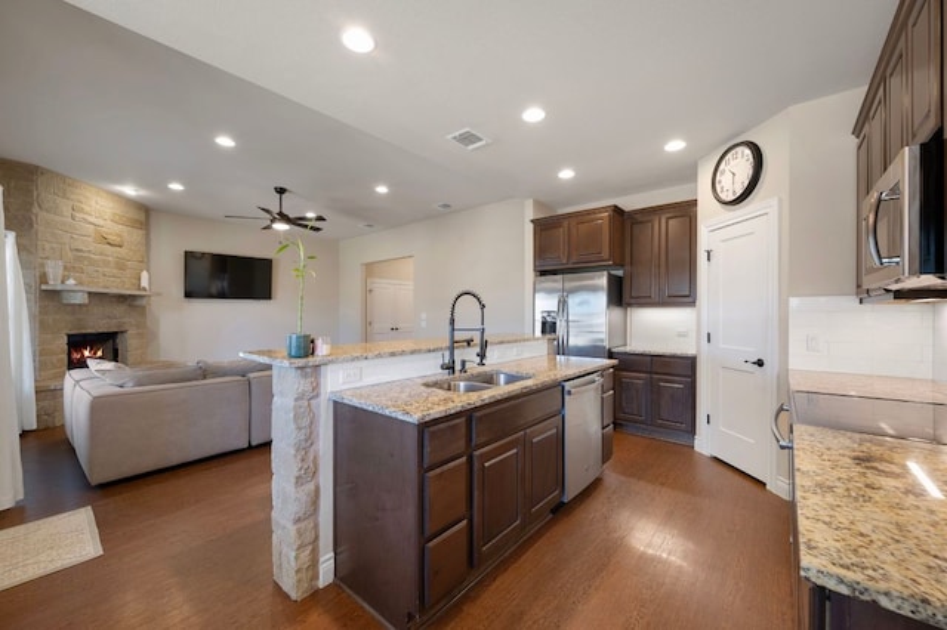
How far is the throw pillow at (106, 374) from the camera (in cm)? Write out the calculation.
Opposite edges: (87, 363), (128, 377)
Physical span ≈ 36.8 cm
Span in pixels = √((128 − 87)² + (377 − 363)²) = 43 px
Focal length ≈ 380 px
Distance from the camera = focal length × physical span ÷ span in pixels = 380 × 36.8 ÷ 43 = 325.2 cm
